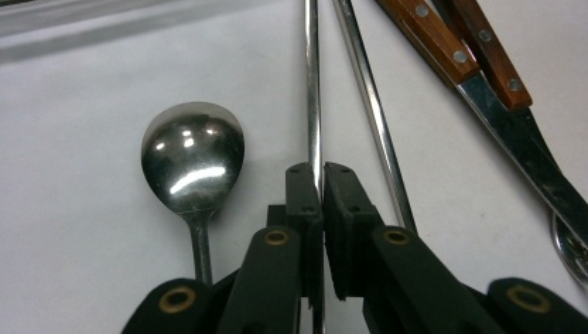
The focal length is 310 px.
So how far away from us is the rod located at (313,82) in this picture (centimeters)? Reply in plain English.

The distance between the lens and the rod located at (313,82) is 13.6 cm.

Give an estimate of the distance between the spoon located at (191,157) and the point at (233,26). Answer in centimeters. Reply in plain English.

The spoon located at (191,157) and the point at (233,26) are 6.9 cm apart.

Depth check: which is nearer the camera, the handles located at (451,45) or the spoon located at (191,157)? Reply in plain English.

Checking the handles located at (451,45) against the spoon located at (191,157), the one with less depth is the spoon.

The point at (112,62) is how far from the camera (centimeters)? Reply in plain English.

Along the camera's viewing axis, the point at (112,62) is 12.7 cm out.

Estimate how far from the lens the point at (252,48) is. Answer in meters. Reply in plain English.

Seen from the camera, the point at (252,48) lies at a depth of 0.137 m.

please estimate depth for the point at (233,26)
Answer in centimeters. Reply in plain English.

The z-distance from the camera to the point at (233,26) is 13.9 cm.

